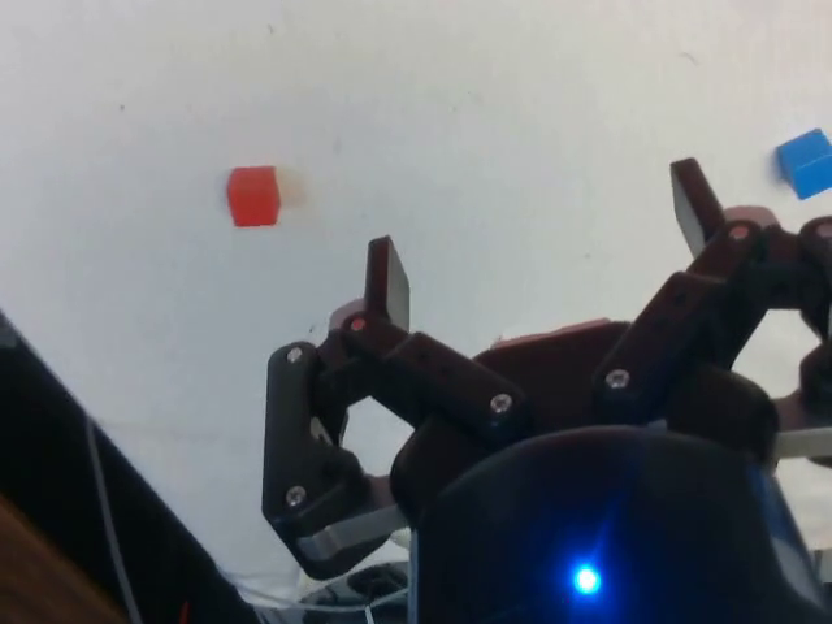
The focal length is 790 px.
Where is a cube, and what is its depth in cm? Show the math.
Position in the image: (252, 185)
Opposite edges: (251, 167), (256, 225)
Span in the image = √((256 − 251)² + (225 − 167)²) = 58 px
True span ≈ 3.9 cm
Depth = focal length × true span ÷ span in the image = 790 × 3.9 ÷ 58 = 53.1 cm
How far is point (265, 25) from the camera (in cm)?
47.7
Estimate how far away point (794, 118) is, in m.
0.522
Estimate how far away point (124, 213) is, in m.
0.568
